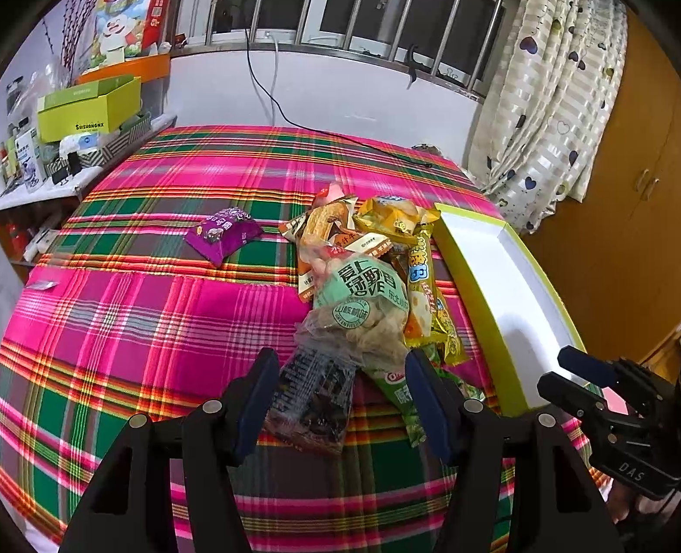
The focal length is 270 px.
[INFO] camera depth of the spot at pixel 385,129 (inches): 30
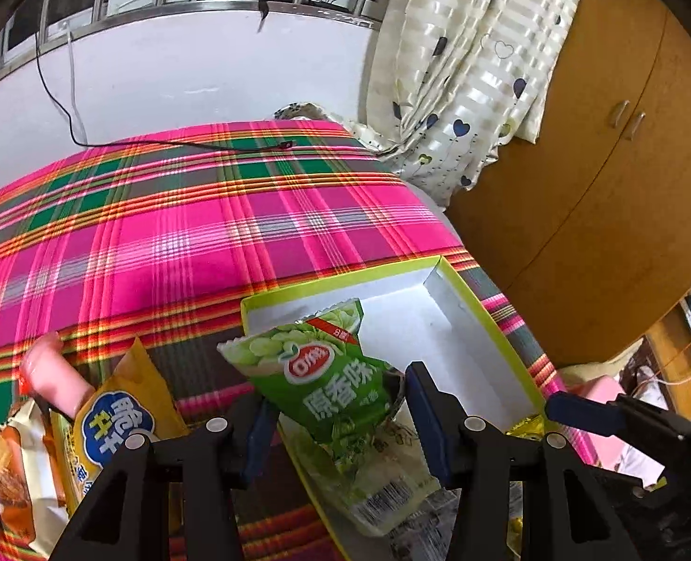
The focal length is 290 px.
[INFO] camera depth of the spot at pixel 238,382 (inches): 6
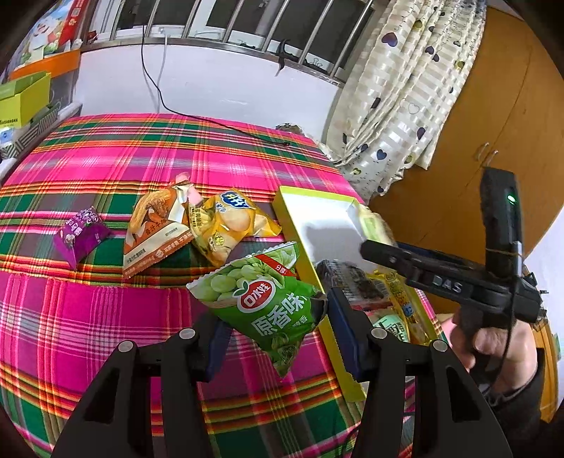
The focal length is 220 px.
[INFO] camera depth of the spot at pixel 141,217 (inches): 6
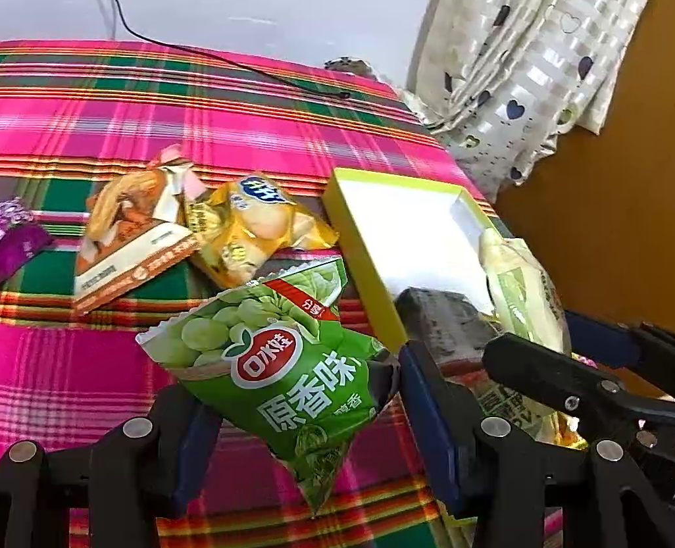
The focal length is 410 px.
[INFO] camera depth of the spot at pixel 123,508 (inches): 2
